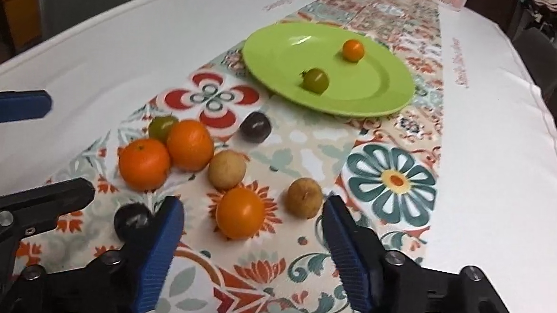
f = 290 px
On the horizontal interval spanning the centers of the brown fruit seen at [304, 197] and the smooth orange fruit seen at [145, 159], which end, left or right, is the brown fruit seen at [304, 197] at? right
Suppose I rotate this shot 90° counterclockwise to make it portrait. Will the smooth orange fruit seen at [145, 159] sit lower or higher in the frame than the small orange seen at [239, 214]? lower
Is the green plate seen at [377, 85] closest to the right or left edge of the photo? right
